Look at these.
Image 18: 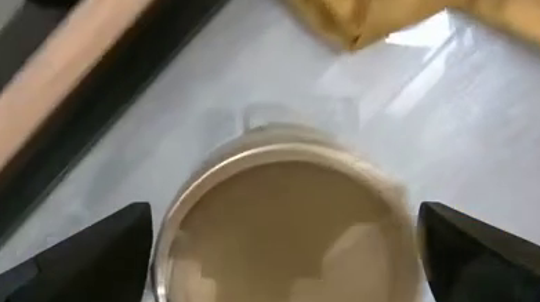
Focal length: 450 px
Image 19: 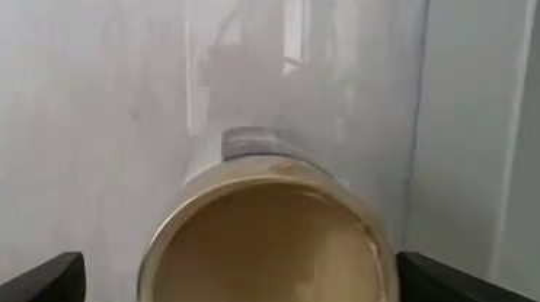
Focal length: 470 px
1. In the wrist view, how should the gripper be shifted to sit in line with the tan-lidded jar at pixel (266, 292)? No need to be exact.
right: 6 millimeters; down: 6 millimeters
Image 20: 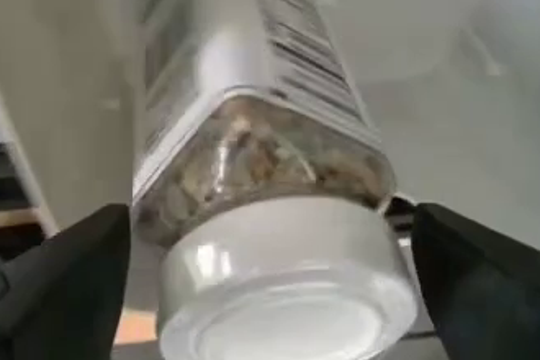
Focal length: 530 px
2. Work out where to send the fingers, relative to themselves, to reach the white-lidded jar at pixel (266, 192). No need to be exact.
left: 3 millimeters; up: 15 millimeters; back: 12 millimeters
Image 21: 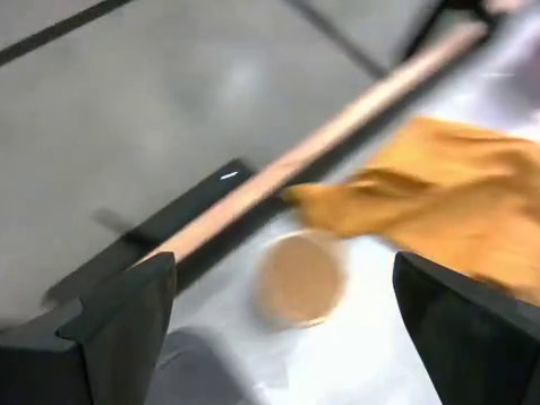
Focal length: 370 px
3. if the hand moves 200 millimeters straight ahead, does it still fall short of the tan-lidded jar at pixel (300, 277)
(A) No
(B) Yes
A
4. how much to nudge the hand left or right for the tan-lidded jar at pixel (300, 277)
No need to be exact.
right: 17 millimeters
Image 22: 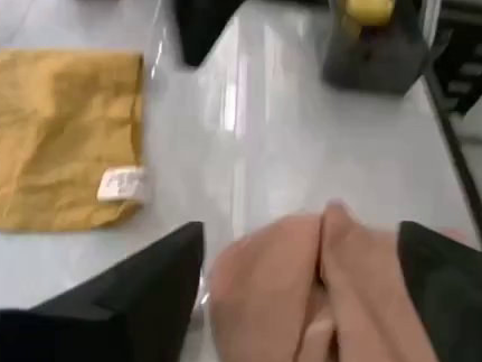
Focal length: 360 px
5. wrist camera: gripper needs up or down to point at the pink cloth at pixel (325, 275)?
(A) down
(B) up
A
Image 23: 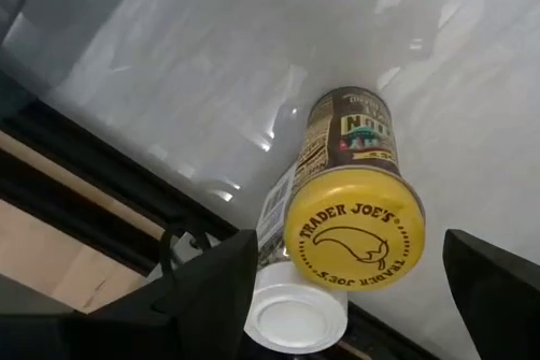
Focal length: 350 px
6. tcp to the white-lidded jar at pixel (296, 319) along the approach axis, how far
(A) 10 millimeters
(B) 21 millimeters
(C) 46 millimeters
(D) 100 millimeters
B
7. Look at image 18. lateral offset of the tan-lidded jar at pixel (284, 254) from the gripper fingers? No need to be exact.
left: 2 millimeters
